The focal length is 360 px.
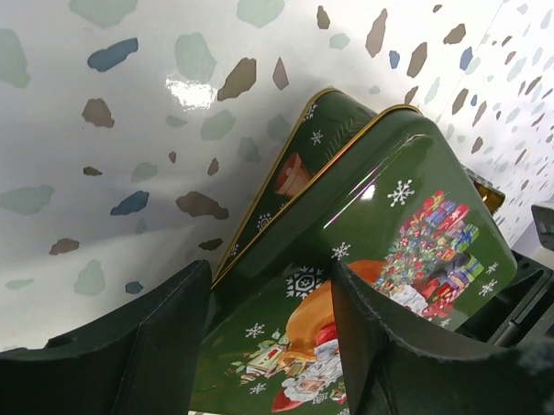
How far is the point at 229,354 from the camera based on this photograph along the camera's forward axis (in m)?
0.154

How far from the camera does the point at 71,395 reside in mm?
53

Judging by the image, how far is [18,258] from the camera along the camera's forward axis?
0.434ft

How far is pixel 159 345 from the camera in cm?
8.8

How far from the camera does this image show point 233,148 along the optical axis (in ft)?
0.519

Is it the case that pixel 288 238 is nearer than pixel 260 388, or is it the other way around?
pixel 288 238

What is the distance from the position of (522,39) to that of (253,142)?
0.722ft

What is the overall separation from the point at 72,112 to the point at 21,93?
14 millimetres

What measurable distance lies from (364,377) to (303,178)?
91 mm

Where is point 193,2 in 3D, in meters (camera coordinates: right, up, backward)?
(-0.027, 0.066, -0.115)

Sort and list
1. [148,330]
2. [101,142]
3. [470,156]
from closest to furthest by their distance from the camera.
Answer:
[148,330], [101,142], [470,156]

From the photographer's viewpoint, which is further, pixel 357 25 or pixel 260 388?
pixel 260 388

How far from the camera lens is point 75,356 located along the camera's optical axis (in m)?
0.056

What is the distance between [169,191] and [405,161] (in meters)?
0.096

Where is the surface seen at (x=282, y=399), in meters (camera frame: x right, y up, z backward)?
(0.003, -0.104, -0.191)

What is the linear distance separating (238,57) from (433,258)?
0.423 ft

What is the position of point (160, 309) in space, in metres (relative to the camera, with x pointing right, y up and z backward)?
(-0.030, -0.026, -0.093)

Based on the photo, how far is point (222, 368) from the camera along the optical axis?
0.157m

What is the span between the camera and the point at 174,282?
11.4 cm

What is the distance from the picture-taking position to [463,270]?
19.1 cm

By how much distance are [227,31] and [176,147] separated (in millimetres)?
47

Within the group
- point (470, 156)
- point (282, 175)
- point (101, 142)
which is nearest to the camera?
point (101, 142)

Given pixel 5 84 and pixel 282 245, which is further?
pixel 282 245
